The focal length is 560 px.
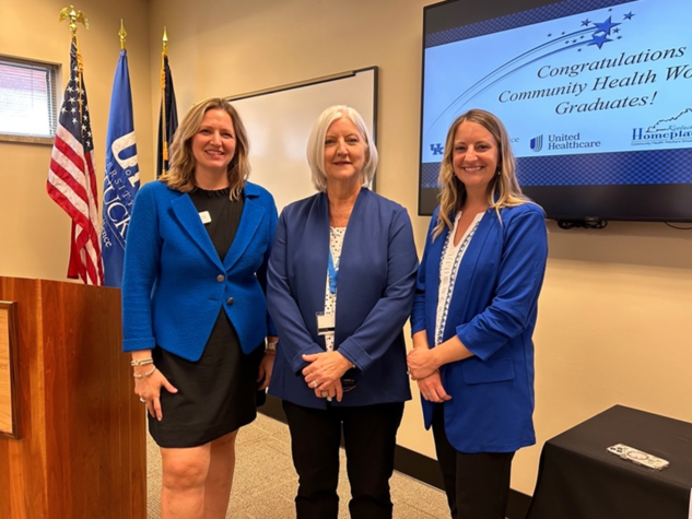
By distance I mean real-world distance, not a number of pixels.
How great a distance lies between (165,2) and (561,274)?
3.82m

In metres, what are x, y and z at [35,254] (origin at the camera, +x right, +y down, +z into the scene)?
(-2.27, -0.04, 4.14)

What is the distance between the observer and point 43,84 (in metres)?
4.19

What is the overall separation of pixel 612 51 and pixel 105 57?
3.77 m

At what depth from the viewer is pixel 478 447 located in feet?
5.02

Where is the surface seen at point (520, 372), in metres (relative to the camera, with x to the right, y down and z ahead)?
(0.49, 0.31, 1.55)

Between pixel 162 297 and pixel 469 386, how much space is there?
0.96 m

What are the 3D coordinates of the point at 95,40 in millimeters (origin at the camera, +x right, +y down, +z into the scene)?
(-1915, -1673, 4326)

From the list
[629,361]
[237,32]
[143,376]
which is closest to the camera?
[143,376]

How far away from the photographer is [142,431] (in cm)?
206

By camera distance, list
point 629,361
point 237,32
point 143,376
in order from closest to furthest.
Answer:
point 143,376 → point 629,361 → point 237,32

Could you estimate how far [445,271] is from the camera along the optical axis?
1.66 m

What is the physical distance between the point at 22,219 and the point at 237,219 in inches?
118

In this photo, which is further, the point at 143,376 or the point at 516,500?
the point at 516,500

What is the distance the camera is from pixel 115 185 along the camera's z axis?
3.79m

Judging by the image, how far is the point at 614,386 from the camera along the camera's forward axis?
2.16 meters

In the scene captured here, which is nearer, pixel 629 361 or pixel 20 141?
pixel 629 361

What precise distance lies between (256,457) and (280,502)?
53cm

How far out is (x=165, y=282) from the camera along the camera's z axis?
1732 mm

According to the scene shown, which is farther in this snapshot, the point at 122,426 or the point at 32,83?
the point at 32,83

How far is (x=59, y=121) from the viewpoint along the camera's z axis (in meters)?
3.71

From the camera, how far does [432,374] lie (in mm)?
1630

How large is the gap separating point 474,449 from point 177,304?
967 millimetres
